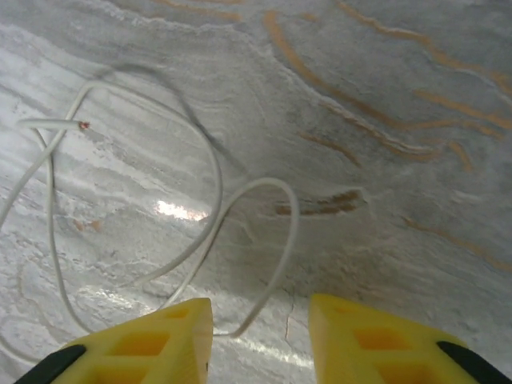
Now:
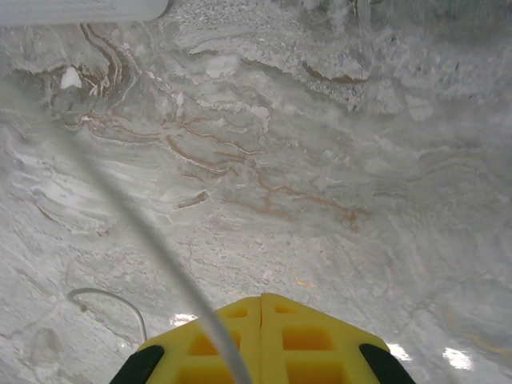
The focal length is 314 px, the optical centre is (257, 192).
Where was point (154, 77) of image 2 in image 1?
out of view
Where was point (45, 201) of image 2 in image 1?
out of view
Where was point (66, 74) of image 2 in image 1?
out of view
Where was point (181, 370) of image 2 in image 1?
on the gripper
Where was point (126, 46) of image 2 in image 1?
out of view
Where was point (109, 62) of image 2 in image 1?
out of view
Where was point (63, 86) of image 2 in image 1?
out of view
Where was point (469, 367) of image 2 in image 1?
out of view
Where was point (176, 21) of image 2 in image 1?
out of view
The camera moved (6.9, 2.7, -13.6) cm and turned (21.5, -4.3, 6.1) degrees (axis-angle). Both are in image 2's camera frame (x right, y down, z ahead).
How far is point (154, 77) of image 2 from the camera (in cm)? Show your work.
Same point in image 1: out of view, so can't triangulate
Depth by eye ≈ 22.4 cm
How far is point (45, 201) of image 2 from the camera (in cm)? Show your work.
Same point in image 1: out of view, so can't triangulate
Depth by eye ≈ 25.6 cm
